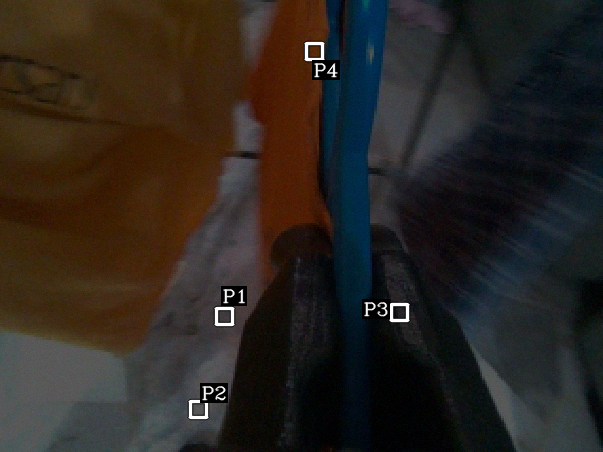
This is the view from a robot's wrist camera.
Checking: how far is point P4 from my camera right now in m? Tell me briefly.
The camera is 0.112 m from point P4.

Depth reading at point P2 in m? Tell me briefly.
It's about 0.663 m away.

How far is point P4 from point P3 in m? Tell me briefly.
Roughly 0.083 m in a straight line.

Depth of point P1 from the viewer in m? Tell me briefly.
Its depth is about 0.748 m.

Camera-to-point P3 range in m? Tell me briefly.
It's about 0.062 m away.

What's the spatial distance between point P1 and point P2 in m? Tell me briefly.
That's roughly 0.166 m.

